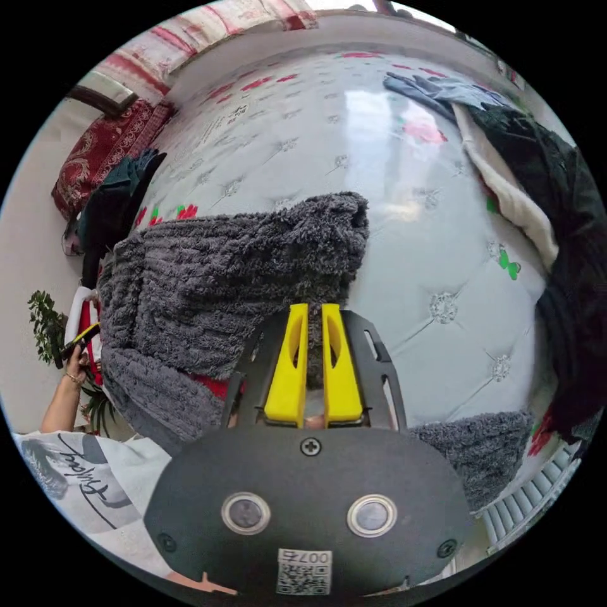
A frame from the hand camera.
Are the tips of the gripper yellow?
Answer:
Yes, they are yellow.
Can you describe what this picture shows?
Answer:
A fisheye view from a gripper with yellow jaws shows a fluffy dark grey fabric and some dark clothes on a shiny, pale surface with a floral pattern, with a person's arm at the left.
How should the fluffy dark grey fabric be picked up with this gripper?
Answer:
Pinch a raised fold or an edge of the fabric gently between the jaws, then lift slowly so it doesn't snag.
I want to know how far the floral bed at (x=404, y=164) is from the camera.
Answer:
18.2 centimeters
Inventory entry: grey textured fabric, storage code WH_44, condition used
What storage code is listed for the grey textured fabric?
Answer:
The storage code listed is WH_44.
